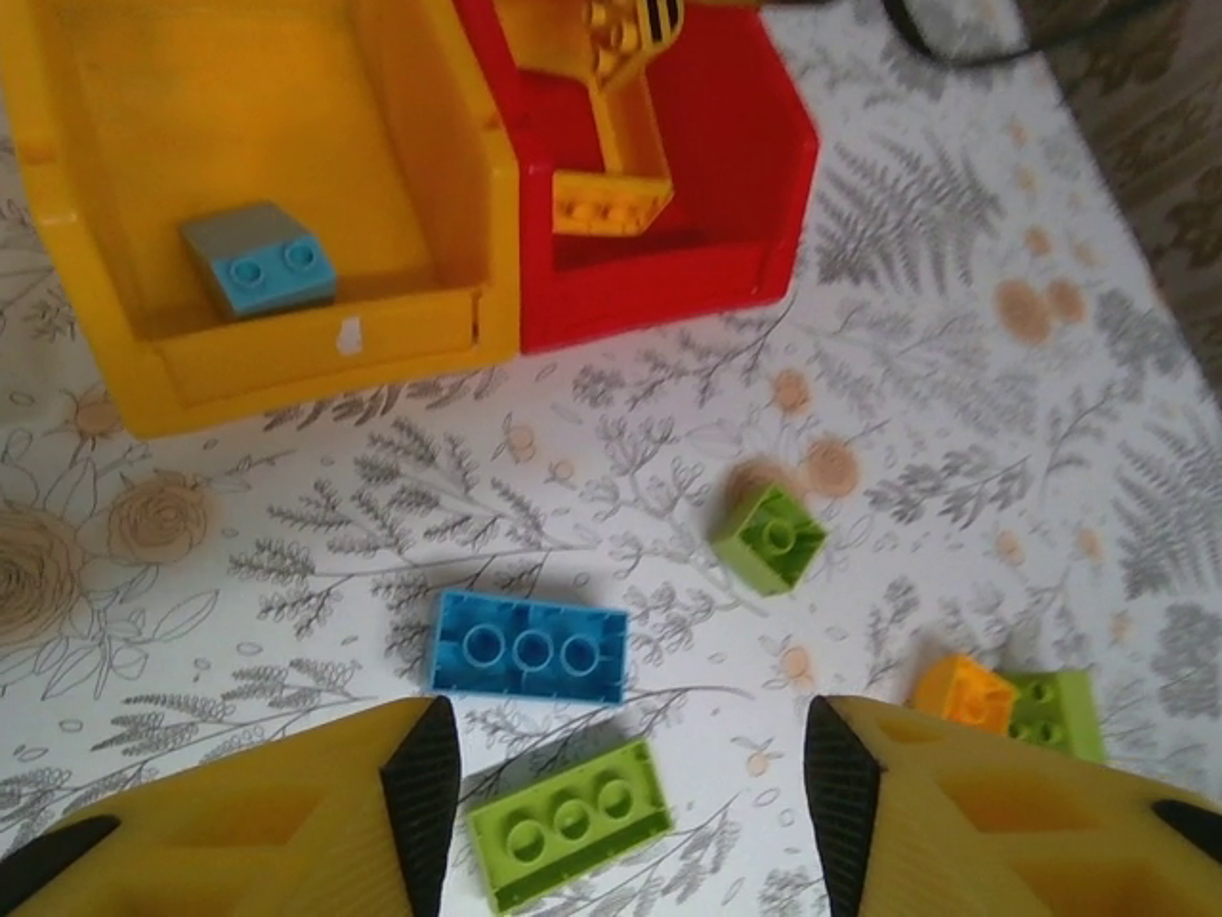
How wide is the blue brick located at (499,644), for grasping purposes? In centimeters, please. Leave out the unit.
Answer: 3.0
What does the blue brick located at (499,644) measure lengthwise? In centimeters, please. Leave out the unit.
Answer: 6.2
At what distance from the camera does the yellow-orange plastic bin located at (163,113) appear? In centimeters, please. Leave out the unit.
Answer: 26.0
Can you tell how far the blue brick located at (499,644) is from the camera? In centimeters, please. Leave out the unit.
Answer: 23.7
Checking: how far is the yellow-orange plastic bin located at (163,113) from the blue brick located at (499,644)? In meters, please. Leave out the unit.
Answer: 0.220
